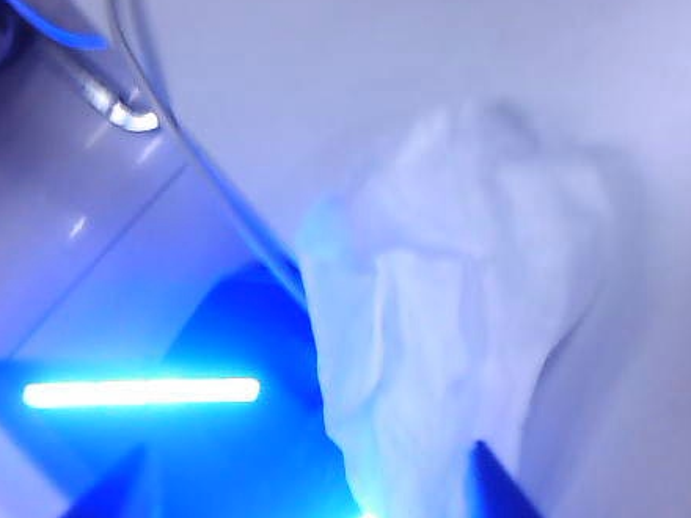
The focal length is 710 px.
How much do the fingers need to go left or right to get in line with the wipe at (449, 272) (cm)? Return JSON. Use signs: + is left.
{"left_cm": -2.6}
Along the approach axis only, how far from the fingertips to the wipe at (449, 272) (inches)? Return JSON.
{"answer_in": 3.4}
